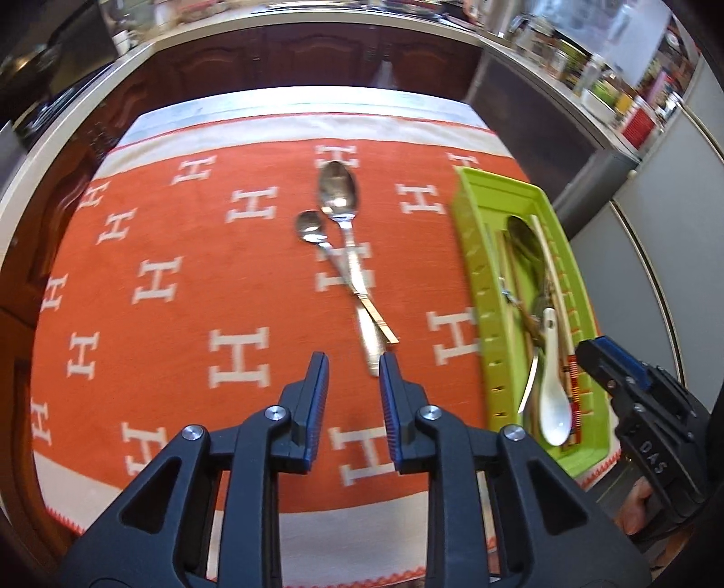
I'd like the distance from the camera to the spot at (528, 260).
26.0 cm
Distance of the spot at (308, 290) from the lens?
22.0 cm
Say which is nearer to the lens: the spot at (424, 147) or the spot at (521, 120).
the spot at (424, 147)
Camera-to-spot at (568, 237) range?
65.1 cm
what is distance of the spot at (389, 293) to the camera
22.8 cm
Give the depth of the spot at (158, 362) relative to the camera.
17.6 cm
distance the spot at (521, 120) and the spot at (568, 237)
38.4 cm
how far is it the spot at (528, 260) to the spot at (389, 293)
16.7 cm
